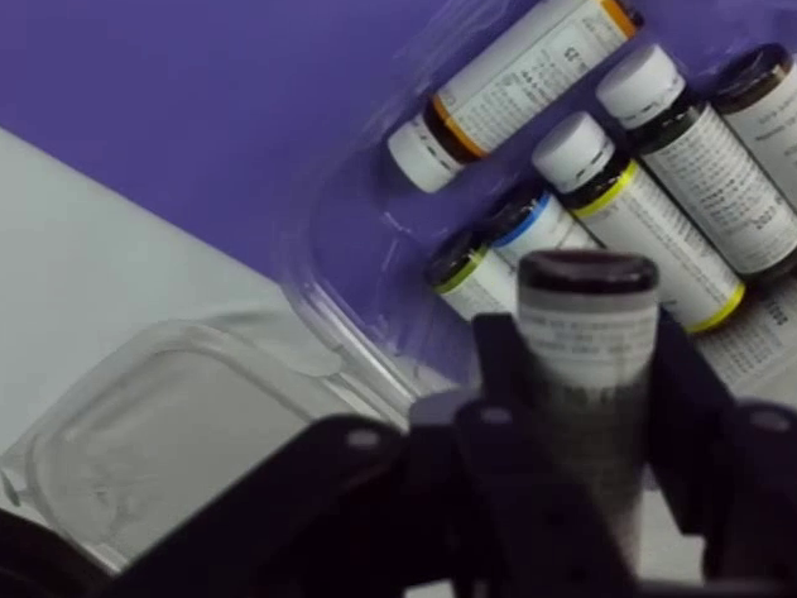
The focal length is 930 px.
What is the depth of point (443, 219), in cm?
29.9
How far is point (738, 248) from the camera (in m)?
0.28
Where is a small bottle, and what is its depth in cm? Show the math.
Location: (615, 197)
Endpoints: (550, 132), (729, 314)
Span in the image = √((729 - 550)² + (314 - 132)²) = 255 px
Actual span ≈ 7.8 cm
Depth = focal length · actual span / span in the image = 930 · 7.8 / 255 = 28.4 cm
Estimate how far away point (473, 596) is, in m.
0.11
